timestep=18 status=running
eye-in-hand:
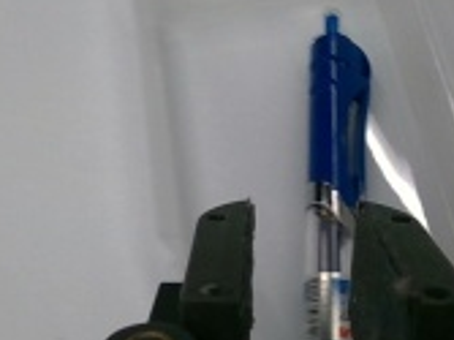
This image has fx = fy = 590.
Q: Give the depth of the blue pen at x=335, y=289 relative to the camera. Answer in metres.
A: 0.129 m
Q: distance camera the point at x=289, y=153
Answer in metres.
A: 0.156 m
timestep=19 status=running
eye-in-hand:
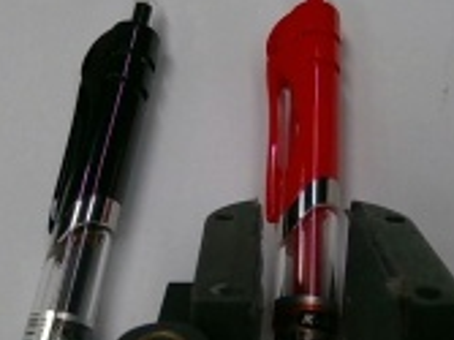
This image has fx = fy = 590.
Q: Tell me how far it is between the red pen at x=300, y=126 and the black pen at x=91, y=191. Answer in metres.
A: 0.044 m
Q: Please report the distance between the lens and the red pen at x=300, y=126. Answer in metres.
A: 0.120 m
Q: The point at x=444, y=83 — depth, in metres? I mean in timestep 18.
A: 0.160 m
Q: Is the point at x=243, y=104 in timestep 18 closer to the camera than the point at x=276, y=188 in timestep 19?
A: No
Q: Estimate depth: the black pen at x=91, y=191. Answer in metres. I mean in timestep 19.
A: 0.119 m
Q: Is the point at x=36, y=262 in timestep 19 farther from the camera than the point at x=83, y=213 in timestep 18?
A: No
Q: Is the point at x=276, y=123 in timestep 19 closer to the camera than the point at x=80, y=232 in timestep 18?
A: Yes
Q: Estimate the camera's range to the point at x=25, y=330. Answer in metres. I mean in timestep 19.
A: 0.109 m
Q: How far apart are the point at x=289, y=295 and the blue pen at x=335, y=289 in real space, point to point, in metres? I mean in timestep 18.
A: 0.014 m
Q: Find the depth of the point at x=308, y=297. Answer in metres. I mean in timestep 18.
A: 0.132 m
